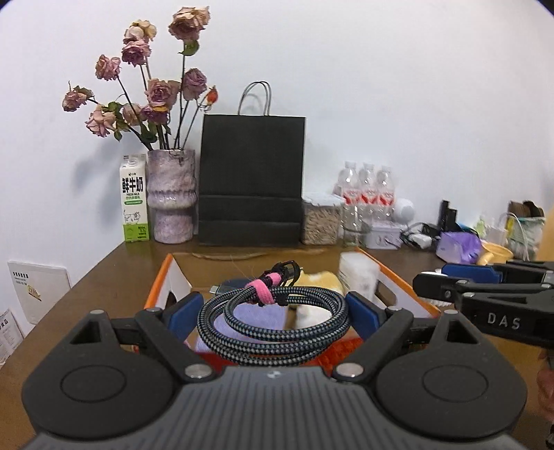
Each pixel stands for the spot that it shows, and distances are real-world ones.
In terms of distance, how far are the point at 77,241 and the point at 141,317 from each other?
0.917 m

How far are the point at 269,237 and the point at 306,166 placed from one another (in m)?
0.246

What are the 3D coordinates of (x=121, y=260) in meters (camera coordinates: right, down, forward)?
(-0.355, 0.068, 0.522)

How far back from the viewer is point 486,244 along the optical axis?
0.504 meters

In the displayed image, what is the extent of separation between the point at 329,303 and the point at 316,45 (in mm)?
784

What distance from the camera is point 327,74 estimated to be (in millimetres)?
664

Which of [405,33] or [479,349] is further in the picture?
[405,33]

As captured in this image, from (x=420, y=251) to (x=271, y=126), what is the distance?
0.543 m

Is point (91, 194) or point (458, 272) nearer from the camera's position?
point (458, 272)

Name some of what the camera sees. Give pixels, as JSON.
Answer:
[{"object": "coiled cable", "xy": [277, 320]}]

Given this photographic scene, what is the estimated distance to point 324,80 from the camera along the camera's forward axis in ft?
2.192

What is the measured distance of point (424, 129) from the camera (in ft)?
2.416

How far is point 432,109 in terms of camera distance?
717 millimetres

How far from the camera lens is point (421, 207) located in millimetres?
817

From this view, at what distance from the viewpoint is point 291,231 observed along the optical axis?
0.663 meters

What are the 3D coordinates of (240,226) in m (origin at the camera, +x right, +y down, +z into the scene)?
(-0.088, -0.013, 0.649)

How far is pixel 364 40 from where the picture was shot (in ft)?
2.076

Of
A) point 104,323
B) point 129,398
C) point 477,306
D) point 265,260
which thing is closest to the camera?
point 129,398
